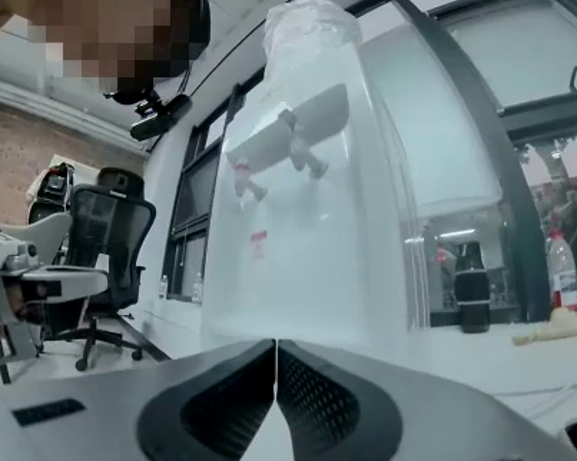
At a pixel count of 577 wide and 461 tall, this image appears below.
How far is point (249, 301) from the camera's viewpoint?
28.2cm

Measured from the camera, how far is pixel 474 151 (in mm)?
661

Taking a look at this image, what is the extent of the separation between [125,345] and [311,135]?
1477 mm

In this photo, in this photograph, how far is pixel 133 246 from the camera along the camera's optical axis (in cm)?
114.6

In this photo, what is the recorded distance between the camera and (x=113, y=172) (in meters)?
1.031

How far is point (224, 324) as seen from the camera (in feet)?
0.940

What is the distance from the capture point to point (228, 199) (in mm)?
354

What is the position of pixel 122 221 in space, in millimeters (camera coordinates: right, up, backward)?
(-969, 63, -1079)

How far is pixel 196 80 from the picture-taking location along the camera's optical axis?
198.8 cm

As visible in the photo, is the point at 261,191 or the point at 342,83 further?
the point at 261,191

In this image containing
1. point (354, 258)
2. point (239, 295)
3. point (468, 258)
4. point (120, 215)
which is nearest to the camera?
point (354, 258)

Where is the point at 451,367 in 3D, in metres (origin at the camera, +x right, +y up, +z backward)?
(0.329, -0.270, -0.325)

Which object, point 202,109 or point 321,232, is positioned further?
point 202,109

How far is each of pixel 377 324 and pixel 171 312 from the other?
132.6 cm

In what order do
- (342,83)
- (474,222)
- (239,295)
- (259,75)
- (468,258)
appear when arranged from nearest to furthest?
(342,83) < (239,295) < (468,258) < (474,222) < (259,75)

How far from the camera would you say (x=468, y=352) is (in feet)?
1.105

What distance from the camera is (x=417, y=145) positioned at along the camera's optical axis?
2.693ft

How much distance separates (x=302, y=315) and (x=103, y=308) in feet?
4.197

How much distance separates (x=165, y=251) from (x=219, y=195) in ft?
6.687

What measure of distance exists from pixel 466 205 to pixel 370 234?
760 mm

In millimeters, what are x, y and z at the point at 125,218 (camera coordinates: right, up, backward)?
(-957, 80, -1091)

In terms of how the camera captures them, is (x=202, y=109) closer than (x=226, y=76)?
No

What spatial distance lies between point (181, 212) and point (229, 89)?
1418mm
